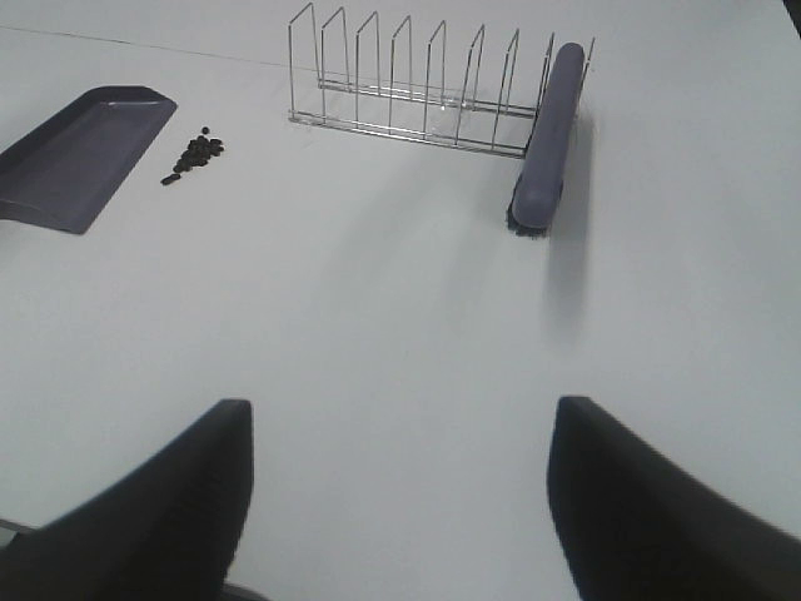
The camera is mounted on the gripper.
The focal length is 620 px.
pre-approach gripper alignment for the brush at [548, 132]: 5 inches right; 0 inches up
